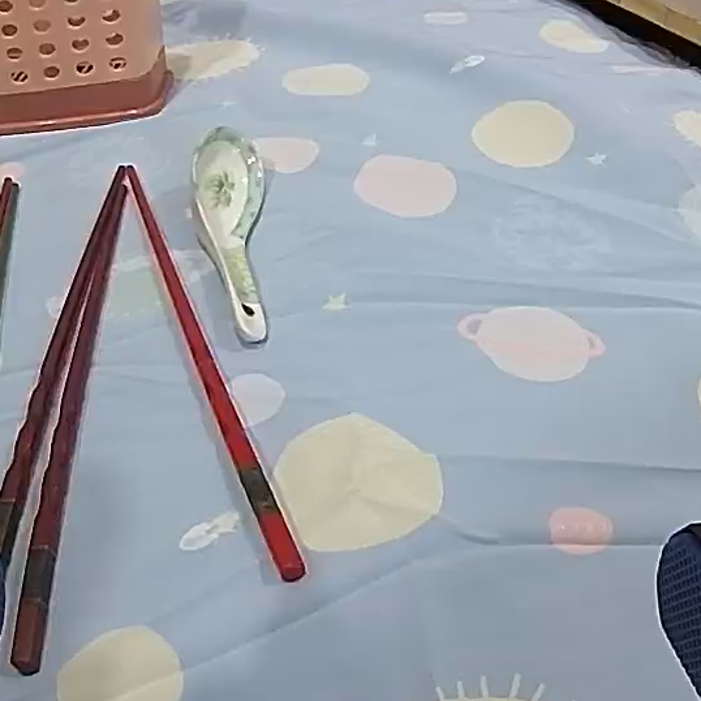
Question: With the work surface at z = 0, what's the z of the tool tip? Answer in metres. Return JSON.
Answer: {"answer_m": 0.092}

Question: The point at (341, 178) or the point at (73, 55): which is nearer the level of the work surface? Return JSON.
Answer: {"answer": "point at (341, 178)"}

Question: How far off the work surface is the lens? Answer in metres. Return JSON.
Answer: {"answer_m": 0.205}

